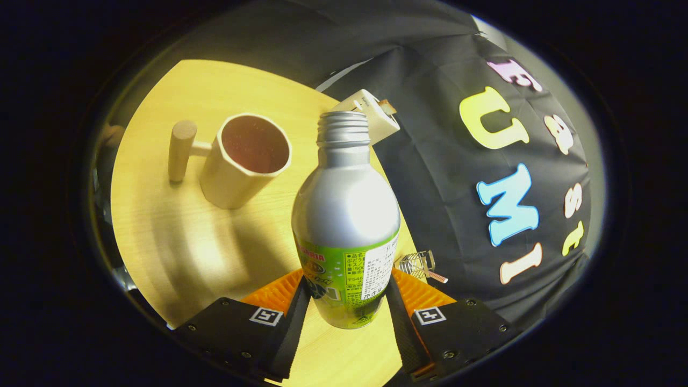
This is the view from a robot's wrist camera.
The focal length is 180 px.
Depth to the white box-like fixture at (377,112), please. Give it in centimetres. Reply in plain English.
45 cm from the camera.
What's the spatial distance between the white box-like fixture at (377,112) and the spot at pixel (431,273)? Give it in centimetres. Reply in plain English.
Close to 52 cm.
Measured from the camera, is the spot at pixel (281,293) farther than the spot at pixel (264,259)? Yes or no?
no
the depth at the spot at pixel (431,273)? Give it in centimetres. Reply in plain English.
Depth: 37 cm.
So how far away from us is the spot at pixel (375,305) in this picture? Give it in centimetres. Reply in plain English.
12 cm or so.
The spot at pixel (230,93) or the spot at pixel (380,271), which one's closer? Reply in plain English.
It looks like the spot at pixel (380,271) is nearer.
